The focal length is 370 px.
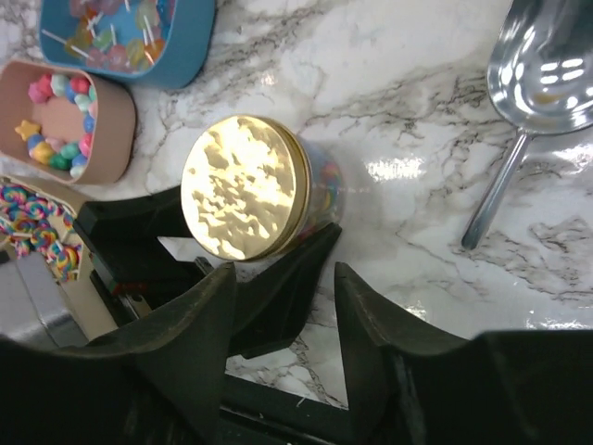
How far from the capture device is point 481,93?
0.661 feet

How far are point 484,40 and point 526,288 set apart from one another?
5.45 inches

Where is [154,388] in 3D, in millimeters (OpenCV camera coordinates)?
(-26, 29, 64)

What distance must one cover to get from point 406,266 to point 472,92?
0.11 meters

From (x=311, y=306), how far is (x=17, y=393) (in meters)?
0.23

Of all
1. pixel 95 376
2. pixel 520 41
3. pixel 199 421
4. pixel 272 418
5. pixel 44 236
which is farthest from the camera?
pixel 44 236

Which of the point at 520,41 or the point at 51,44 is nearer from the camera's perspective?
the point at 520,41

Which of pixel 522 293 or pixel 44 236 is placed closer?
pixel 522 293

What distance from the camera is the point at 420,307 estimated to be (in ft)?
0.72

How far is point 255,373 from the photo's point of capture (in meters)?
0.28

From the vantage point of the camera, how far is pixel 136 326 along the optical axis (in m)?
0.09

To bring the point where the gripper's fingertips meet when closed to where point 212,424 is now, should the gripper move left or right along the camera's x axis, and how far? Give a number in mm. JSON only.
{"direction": "left", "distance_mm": 20}

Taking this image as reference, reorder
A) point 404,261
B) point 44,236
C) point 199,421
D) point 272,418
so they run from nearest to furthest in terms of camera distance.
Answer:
point 199,421, point 404,261, point 272,418, point 44,236

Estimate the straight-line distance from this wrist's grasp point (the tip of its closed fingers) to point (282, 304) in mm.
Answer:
64

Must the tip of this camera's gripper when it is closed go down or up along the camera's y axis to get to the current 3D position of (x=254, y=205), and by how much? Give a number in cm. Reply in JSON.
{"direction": "up", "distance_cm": 3.0}

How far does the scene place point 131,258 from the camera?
8.19 inches

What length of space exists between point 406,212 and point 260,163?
9.5cm

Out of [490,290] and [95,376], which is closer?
[95,376]

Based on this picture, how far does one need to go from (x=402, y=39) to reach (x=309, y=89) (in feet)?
0.22

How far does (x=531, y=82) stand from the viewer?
174 millimetres

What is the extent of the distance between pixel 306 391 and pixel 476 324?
12.7cm

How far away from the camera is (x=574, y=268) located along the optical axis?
0.599 ft

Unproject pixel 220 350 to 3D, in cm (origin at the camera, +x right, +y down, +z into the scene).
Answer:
(-2.5, 4.1, 11.7)

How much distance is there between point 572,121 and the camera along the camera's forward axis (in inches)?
6.38

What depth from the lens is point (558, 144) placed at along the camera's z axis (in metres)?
0.18

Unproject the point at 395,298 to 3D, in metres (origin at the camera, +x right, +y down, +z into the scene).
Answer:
(0.060, 0.047, 0.227)

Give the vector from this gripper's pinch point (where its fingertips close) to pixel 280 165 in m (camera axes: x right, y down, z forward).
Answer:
(-0.003, -0.049, 0.034)
